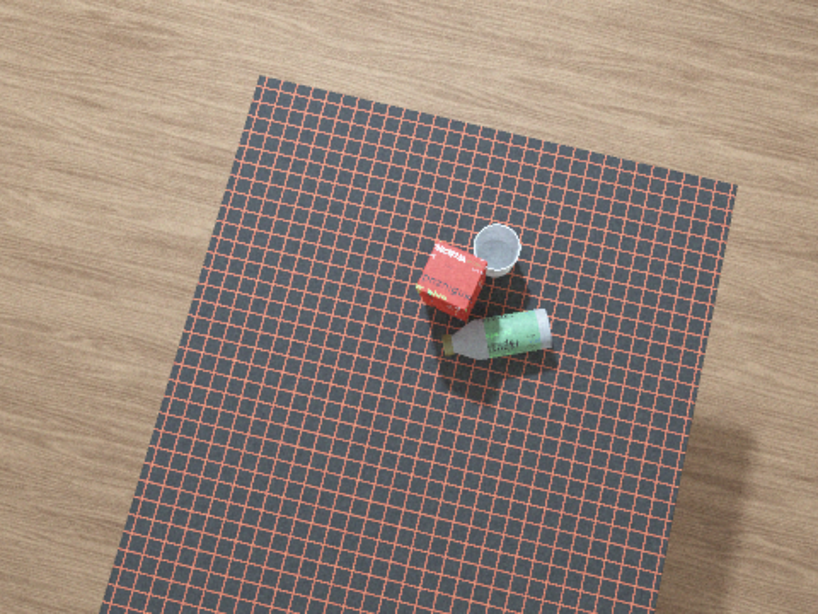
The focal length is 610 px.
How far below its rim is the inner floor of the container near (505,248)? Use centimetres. 7.1 cm
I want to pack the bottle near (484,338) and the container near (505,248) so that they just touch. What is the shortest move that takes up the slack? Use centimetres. 5.9 cm
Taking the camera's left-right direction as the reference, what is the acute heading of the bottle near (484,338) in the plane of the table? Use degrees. 9°
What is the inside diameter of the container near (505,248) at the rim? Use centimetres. 6.2 cm
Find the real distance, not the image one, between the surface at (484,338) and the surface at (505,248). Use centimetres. 15.2 cm
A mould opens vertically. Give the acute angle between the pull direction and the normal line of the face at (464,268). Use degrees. 0°
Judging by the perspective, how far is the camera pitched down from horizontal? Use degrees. 81°
